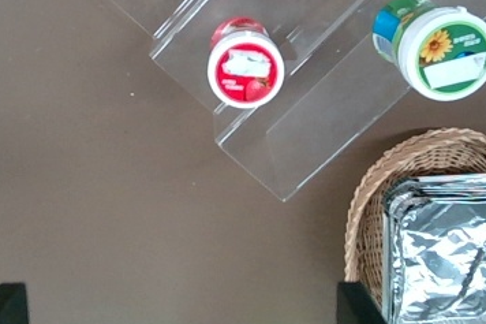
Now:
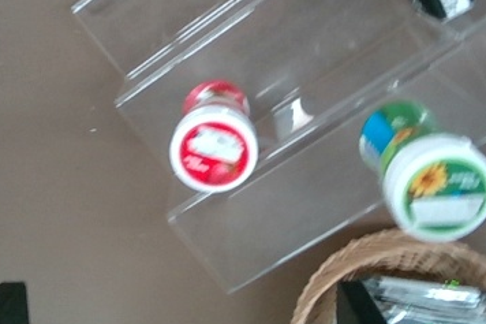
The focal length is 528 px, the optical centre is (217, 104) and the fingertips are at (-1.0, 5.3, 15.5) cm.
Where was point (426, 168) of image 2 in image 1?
[431, 35]
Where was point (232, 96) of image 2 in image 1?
[252, 25]
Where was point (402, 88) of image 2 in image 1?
out of view
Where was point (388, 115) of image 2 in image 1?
[392, 9]
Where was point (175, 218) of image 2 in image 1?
[223, 141]
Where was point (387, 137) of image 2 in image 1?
[393, 25]
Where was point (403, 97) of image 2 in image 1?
out of view
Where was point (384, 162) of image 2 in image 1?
[395, 44]
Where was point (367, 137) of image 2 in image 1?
[378, 33]
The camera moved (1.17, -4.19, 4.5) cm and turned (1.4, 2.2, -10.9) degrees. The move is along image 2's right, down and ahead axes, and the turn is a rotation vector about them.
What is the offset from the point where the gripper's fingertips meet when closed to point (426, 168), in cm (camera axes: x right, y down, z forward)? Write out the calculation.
Match in image 1: (431, 35)
Lens distortion: small
Without the rotation = (431, 35) rotated by (-1.4, -2.2, 10.9) degrees = (415, 88)
Shift in y = 88 − 168 = -80 px
Pixels from centre = 88 − 104 = -16 px
Depth = (focal length × move down − pixels from centre × move ahead) / shift = (528 × (-4.19) − (-16) × 4.5) / (-80) = (-2212.32 − (-72)) / (-80) = -2140.32 / (-80) = 26.8 cm
Right of the camera = (x − centre x) × depth / focal length = (426 − 217) × 26.8 / 528 = 10.6 cm
Down from the camera = (y − centre y) × depth / focal length = (168 − 104) × 26.8 / 528 = 3.2 cm
From the fingertips = (right, down, depth) − fingertips = (10.6, 3.2, 26.8) − (-1.0, 5.3, 15.5) = (11.6, -2.1, 11.3) cm
If I closed now, would that point be between the fingertips? no
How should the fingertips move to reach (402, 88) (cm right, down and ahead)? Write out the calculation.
Match in image 1: out of view, so can't triangulate
Depth by eye ≈ 34.7 cm
Right of the camera = (x − centre x) × depth / focal length = (402 − 217) × 34.7 / 528 = 12.2 cm
Down from the camera = (y − centre y) × depth / focal length = (88 − 104) × 34.7 / 528 = -1.1 cm
From the fingertips = (right, down, depth) − fingertips = (12.2, -1.1, 34.7) − (-1.0, 5.3, 15.5) = (13.2, -6.4, 19.2) cm
If I closed now, would that point be between the fingertips? no
